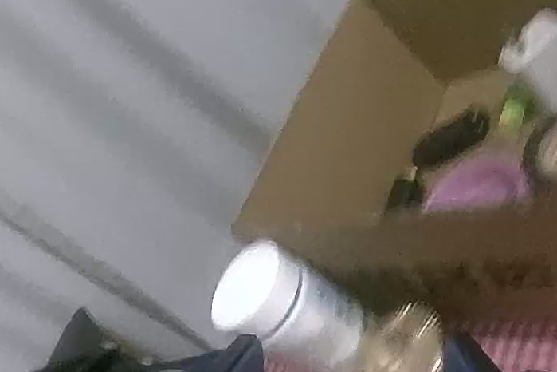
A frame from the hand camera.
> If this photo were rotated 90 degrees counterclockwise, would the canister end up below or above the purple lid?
below
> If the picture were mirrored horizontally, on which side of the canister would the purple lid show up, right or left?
left
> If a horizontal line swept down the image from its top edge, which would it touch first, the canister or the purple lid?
the purple lid
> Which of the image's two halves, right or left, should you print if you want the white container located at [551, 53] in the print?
right
